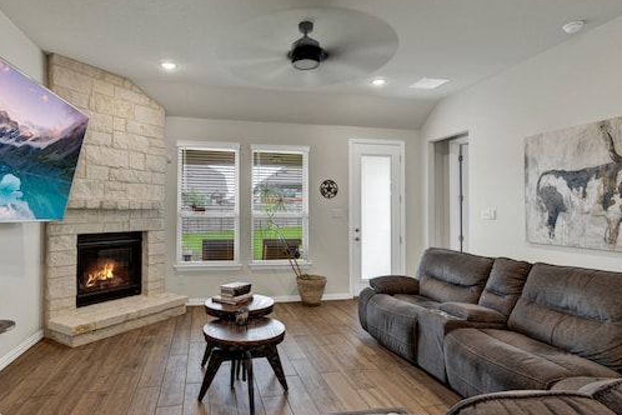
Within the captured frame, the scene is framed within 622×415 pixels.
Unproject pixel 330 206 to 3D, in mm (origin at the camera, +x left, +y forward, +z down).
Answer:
(-297, 6036, -14)

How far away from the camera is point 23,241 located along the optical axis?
3725 millimetres

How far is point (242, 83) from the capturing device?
4.88 m

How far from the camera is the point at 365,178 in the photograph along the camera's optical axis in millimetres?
6180

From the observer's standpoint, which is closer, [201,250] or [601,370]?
[601,370]

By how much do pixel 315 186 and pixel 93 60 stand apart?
10.4 ft

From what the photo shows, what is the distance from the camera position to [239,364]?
3.17 metres

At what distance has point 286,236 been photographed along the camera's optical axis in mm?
5955

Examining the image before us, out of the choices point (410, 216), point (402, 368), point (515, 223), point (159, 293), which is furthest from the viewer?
point (410, 216)

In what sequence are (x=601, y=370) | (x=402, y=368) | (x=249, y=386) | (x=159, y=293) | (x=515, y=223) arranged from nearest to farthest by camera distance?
(x=601, y=370)
(x=249, y=386)
(x=402, y=368)
(x=515, y=223)
(x=159, y=293)

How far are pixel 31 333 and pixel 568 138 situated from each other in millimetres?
5268

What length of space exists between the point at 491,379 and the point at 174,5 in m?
3.34

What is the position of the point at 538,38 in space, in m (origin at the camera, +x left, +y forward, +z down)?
(-2.03, 3.45, -1.50)

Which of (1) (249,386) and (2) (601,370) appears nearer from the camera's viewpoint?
(2) (601,370)

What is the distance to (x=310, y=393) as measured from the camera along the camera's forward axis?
3.00 meters

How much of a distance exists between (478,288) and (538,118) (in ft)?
5.83

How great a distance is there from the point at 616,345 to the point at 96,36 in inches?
179

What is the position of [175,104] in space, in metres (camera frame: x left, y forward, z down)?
(1.76, 5.31, -1.35)

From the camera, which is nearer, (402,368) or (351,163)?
(402,368)

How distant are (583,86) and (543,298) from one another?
187cm

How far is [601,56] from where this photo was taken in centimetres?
319

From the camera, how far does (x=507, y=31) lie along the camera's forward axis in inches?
132

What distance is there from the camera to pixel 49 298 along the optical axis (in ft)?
13.7
